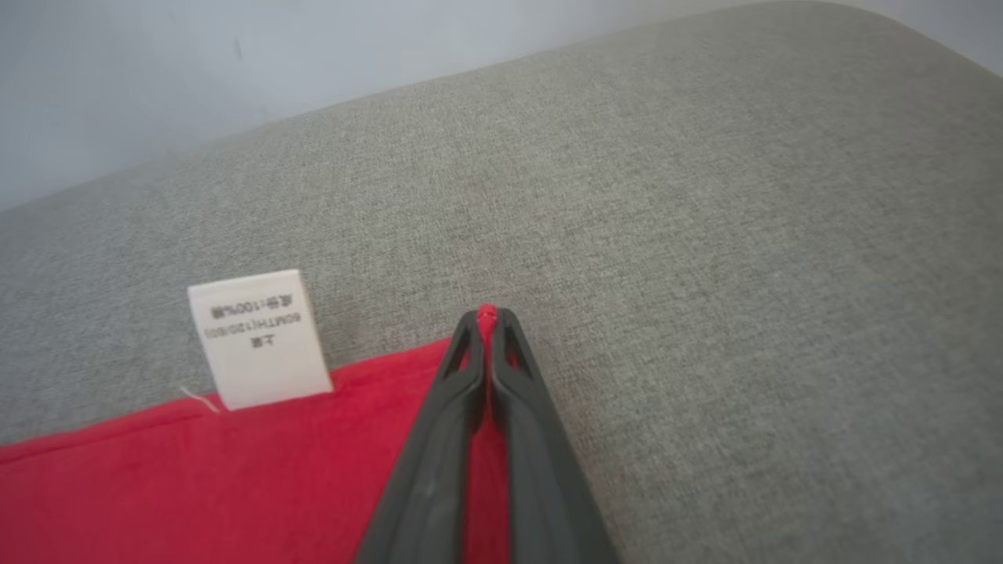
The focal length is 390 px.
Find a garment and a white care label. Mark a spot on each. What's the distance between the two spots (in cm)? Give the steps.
Garment: pixel (175, 484), depth ≈ 8.6 cm
White care label: pixel (252, 314), depth ≈ 8.4 cm
Gap in the image plane ≈ 4.5 cm
Depth gap = 8.6 - 8.4 = 0.2 cm
Total distance = √(gap in the image plane² + depth gap²) = √(4.5² + 0.2²) = 4.5 cm
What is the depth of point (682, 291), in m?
0.110
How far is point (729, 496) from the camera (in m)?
0.081
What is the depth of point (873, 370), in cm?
9.3
